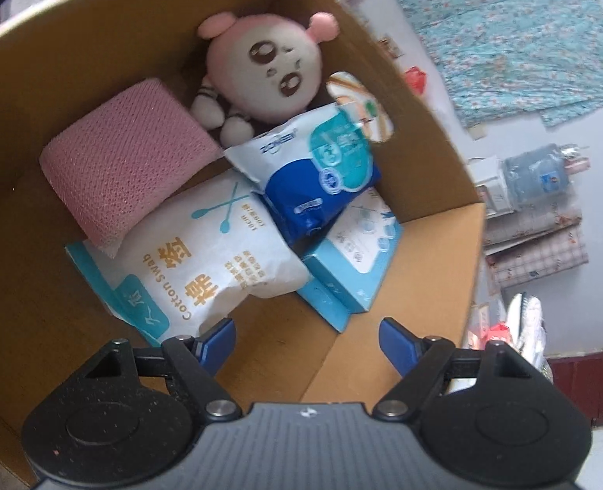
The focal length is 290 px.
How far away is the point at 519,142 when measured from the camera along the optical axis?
3.973 feet

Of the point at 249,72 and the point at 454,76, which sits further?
the point at 454,76

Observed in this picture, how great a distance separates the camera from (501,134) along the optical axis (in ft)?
4.116

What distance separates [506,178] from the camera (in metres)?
1.229

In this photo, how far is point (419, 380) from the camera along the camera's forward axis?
2.73 inches

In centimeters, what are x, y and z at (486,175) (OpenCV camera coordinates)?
(97.4, -37.9, 129.7)

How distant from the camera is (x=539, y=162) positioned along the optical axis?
1.063 meters

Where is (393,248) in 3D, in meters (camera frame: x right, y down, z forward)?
(0.089, 0.003, 0.275)

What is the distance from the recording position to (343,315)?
0.243 meters

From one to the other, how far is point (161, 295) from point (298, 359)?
0.117 m

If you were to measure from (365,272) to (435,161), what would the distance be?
0.127 metres

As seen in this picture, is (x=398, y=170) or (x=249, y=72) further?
(x=398, y=170)

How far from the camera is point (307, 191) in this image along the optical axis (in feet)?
0.655

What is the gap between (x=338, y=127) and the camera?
0.708ft

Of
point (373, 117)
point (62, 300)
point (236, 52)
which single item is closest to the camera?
point (62, 300)

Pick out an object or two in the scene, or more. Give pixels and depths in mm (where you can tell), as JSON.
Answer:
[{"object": "light blue box", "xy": [359, 254], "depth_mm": 245}, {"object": "water bottle", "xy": [539, 176]}, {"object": "pink-eared plush doll", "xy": [266, 67], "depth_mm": 175}, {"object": "cardboard box", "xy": [433, 262], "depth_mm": 234}, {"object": "white cotton swab bag", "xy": [199, 262], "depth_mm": 165}]

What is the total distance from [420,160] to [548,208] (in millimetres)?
1600

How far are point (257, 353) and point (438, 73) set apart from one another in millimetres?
1614
